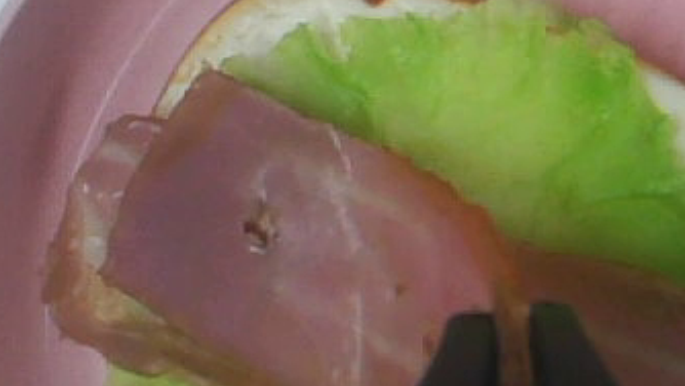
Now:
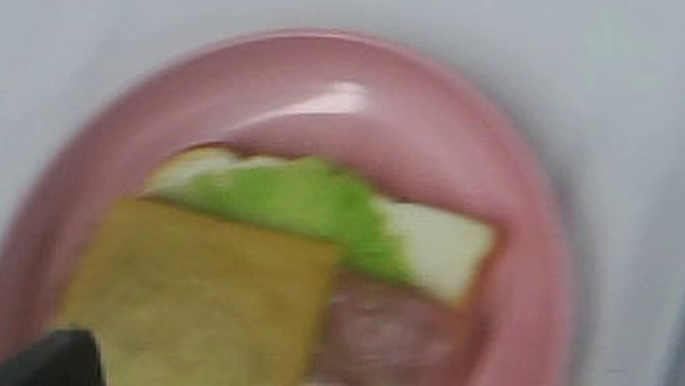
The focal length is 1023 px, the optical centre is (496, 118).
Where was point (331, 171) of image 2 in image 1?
[556, 23]
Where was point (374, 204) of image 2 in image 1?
[642, 92]
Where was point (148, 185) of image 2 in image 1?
[203, 48]
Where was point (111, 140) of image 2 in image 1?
out of view
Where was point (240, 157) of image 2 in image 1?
out of view
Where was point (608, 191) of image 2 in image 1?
out of view
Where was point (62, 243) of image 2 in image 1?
[58, 152]
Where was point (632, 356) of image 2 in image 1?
out of view
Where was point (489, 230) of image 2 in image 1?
out of view
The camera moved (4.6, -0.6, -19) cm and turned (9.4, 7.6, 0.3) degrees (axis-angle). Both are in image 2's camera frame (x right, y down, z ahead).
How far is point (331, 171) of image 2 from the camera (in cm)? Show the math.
Match in image 1: (556, 23)
Lens distortion: small
Corrected for the turn = (556, 23) rotated by (-9.4, -7.6, -0.3) degrees = (420, 192)
Disparity in x = 420 - 331 = 89 px
Pixels from centre = 420 - 496 = -76 px
Depth = (focal length · move right - pixels from centre · move ahead) / disparity = (1023 · 4.6 - (-76) · (-19)) / 89 = (4705.8 - 1444) / 89 = 3261.8 / 89 = 36.6 cm
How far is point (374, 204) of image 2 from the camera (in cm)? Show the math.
Match in image 1: (642, 92)
Lens distortion: small
Corrected for the turn = (642, 92) rotated by (-9.4, -7.6, -0.3) degrees = (506, 260)
Disparity in x = 506 - 374 = 132 px
Pixels from centre = 506 - 496 = 10 px
Depth = (focal length · move right - pixels from centre · move ahead) / disparity = (1023 · 4.6 - 10 · (-19)) / 132 = (4705.8 - (-190)) / 132 = 4895.8 / 132 = 37.1 cm
